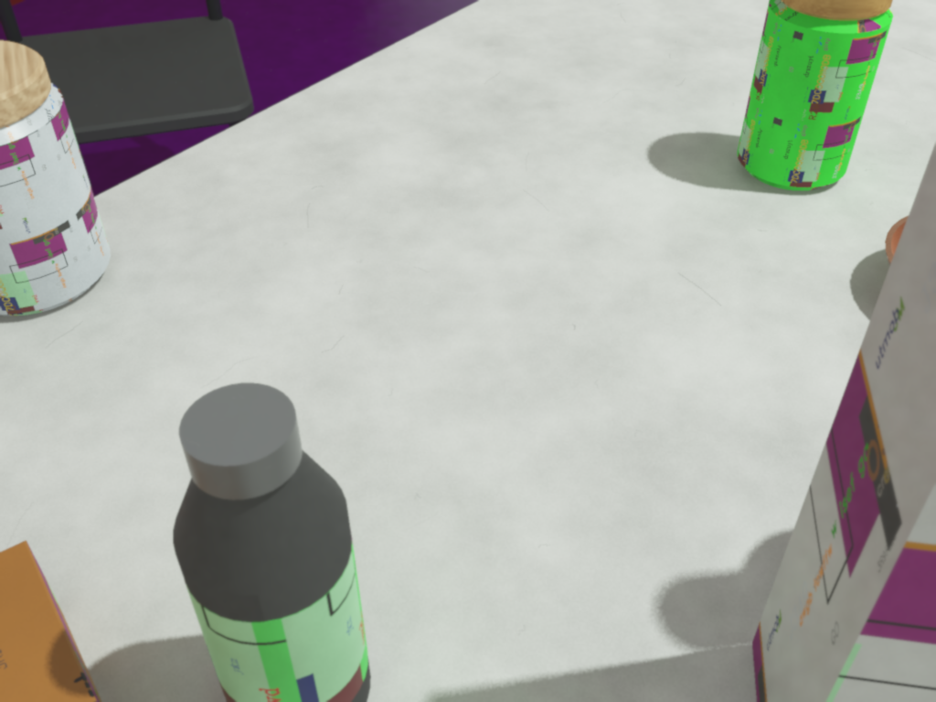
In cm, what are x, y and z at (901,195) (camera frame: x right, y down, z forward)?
(26.3, -9.4, 56.9)

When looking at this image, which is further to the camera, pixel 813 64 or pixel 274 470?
pixel 813 64

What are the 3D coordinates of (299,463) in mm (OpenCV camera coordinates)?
(-45, 30, 250)

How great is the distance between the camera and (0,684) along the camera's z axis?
291mm

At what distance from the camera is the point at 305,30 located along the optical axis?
2960 mm

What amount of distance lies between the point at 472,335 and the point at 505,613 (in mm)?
160

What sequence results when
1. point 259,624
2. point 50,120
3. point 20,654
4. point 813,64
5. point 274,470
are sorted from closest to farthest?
1. point 274,470
2. point 259,624
3. point 20,654
4. point 50,120
5. point 813,64

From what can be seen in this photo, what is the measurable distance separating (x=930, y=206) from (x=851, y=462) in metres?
0.07

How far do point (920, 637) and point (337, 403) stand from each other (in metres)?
0.28

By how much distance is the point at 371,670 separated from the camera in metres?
0.34

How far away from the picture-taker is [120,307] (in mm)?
491

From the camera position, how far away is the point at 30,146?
434mm

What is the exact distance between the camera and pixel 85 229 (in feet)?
1.58

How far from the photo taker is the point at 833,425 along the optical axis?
0.871 feet

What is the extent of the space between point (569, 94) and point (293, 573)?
49.5 cm

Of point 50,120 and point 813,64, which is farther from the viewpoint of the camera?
point 813,64

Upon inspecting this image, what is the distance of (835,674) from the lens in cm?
24.0

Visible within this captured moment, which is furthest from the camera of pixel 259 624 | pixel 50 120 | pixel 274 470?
pixel 50 120

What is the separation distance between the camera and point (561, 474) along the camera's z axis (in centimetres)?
40.4

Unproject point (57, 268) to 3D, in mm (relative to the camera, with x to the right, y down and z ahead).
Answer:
(-207, -42, 473)

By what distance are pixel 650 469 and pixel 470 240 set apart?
18.8 cm

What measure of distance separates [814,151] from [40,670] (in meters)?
0.47
